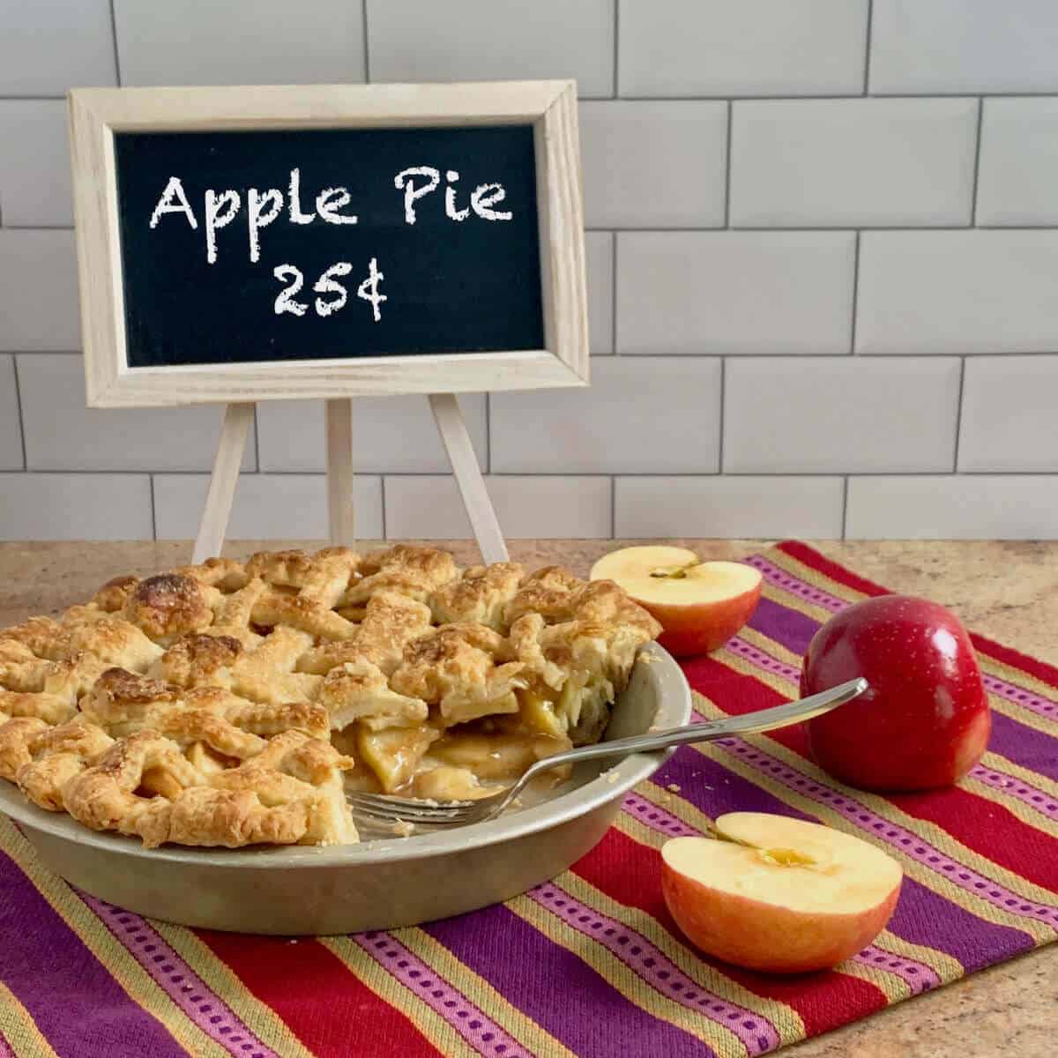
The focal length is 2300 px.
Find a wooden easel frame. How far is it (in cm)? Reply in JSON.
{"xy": [331, 372], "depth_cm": 98.1}
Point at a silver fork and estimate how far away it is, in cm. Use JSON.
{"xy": [601, 749], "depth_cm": 80.3}
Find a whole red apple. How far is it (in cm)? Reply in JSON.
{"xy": [900, 695], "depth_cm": 87.3}
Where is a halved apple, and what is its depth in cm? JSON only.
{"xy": [778, 892], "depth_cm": 75.9}
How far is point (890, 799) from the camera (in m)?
0.89
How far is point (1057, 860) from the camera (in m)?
0.84
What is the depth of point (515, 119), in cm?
98.4
